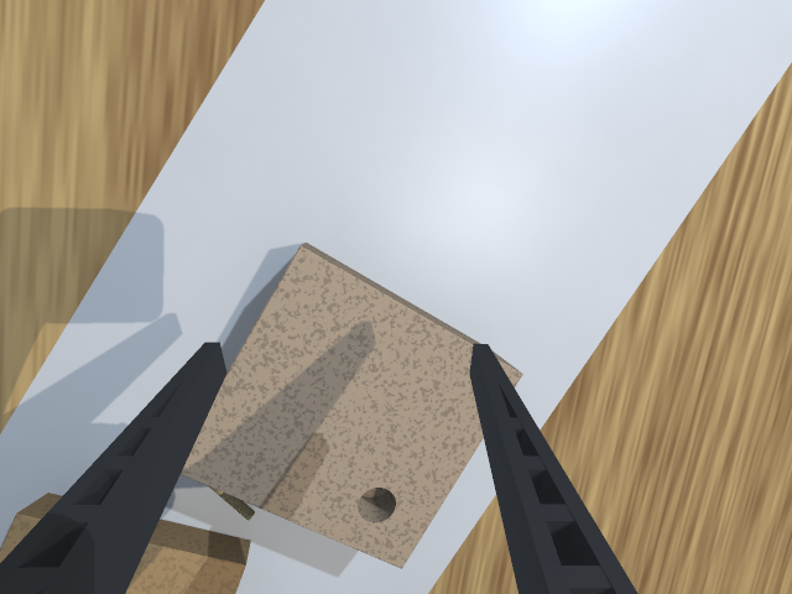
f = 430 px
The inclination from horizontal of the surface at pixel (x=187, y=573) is 14°.
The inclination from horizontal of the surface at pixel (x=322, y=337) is 0°.
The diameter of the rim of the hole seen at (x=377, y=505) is 0.6 in.
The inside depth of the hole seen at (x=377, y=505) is 0.7 in.
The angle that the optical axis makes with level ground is 78°.
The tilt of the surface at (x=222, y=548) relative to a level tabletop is 76°.
